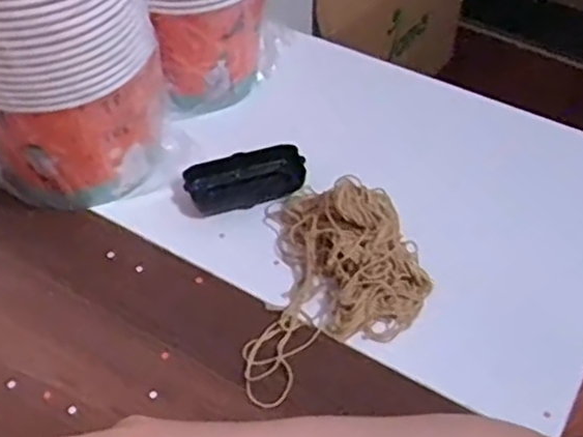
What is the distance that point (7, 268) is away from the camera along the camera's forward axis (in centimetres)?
60.6

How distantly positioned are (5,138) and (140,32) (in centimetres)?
14.7

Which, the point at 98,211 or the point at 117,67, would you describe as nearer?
the point at 117,67

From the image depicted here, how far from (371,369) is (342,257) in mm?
90

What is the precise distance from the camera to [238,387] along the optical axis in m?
0.525

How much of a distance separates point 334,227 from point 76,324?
0.226m

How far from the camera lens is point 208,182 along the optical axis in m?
0.649

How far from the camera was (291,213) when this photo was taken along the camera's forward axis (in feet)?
2.017

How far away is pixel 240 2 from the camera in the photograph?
639 millimetres

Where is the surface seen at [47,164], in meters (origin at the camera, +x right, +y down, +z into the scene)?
(-0.205, -0.046, 0.584)

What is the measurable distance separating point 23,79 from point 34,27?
4.4cm

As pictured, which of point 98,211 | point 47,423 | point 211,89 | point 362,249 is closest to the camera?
point 47,423

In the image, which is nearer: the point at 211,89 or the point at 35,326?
the point at 35,326

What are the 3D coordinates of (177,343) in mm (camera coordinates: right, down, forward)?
(-91, 99, 552)

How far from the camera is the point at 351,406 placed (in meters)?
0.515

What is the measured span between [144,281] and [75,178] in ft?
0.355

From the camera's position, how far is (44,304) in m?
0.580

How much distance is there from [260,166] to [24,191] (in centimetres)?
21.6

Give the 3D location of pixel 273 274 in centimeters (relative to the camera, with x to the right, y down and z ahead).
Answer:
(-1.5, 4.9, 60.0)

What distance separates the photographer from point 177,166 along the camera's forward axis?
0.657 metres

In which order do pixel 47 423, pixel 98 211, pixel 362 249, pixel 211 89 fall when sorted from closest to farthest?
pixel 47 423 → pixel 362 249 → pixel 98 211 → pixel 211 89

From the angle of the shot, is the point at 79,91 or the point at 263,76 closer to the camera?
the point at 79,91

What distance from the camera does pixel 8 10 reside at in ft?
1.540
